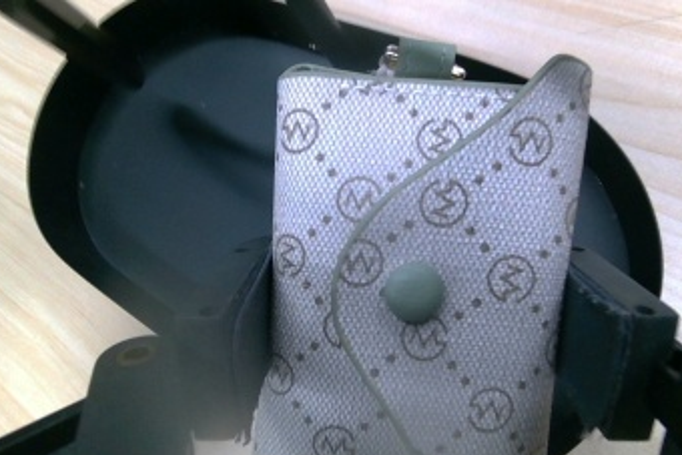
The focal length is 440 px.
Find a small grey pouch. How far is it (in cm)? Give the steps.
Pixel: (422, 279)
Edges: (276, 258), (562, 279)
Size in pixels = √((562 − 276)² + (279 − 258)²) = 287 px
Real size ≈ 4.7 cm
Distance = focal length × real size ÷ size in pixels = 440 × 4.7 ÷ 287 = 7.2 cm
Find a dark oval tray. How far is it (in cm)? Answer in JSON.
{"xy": [129, 191], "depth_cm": 23.8}
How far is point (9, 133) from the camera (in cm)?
27.8
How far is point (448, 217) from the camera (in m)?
0.067
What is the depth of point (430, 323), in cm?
6.9
